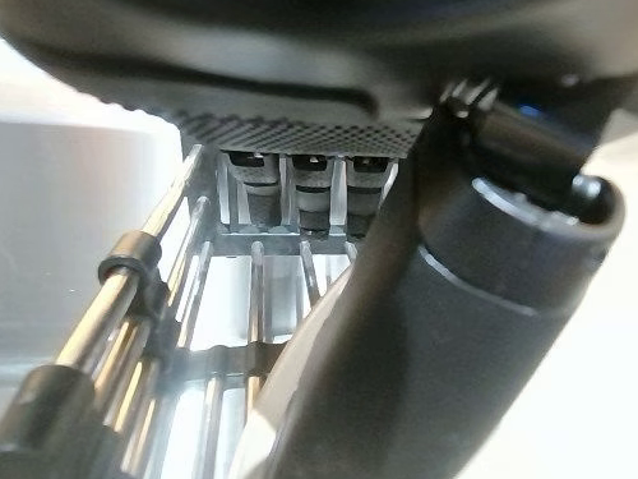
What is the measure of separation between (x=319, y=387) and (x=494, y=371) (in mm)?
28

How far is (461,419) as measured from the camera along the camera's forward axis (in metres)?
0.058

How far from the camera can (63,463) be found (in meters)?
0.059

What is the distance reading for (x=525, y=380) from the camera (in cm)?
5.6

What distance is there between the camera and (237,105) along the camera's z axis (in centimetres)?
6.6

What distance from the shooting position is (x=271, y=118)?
7.1cm

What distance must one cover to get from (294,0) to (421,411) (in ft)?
0.193

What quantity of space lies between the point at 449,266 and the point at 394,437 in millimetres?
32

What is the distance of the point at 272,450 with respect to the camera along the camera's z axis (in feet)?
0.247

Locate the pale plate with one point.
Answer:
(258,450)

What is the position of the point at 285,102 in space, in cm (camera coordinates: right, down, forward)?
(-0.5, -2.1, 6.3)

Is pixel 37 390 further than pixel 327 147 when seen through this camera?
No

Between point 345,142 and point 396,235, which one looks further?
point 345,142

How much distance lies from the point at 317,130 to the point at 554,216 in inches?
1.83

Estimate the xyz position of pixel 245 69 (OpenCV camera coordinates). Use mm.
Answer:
(-10, -23, 56)

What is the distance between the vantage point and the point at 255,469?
0.080 meters

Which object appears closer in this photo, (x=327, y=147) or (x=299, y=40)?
(x=299, y=40)

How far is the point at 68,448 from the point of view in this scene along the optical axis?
60 mm
